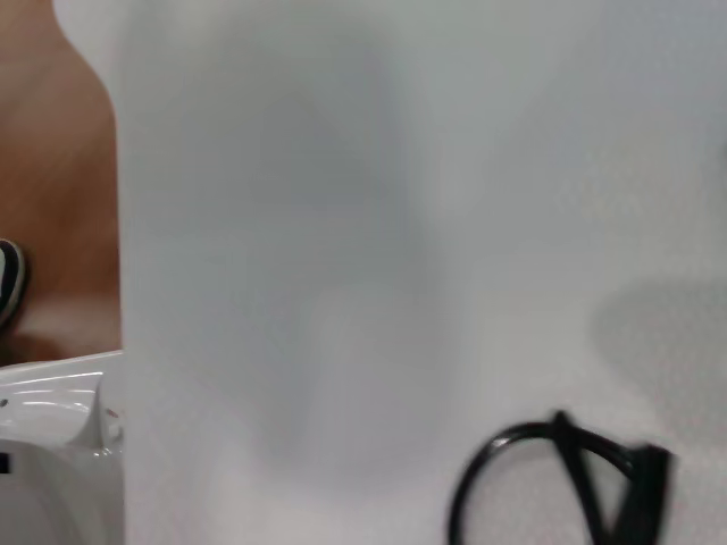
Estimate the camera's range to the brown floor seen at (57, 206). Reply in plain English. I'd estimate 112.4 centimetres.
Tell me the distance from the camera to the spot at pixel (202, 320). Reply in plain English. The camera is 23.5 centimetres from the spot at pixel (202, 320).
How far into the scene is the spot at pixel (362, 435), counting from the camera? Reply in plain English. Estimated at 22.2 centimetres.
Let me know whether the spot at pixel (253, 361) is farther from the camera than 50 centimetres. No.
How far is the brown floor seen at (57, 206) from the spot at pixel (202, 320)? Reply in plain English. I get 100.5 centimetres.
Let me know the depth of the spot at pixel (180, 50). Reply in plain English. It's 26.1 centimetres away.
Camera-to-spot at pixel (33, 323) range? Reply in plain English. I'd say 108.8 centimetres.
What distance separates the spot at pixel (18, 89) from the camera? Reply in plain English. That's 116.3 centimetres.
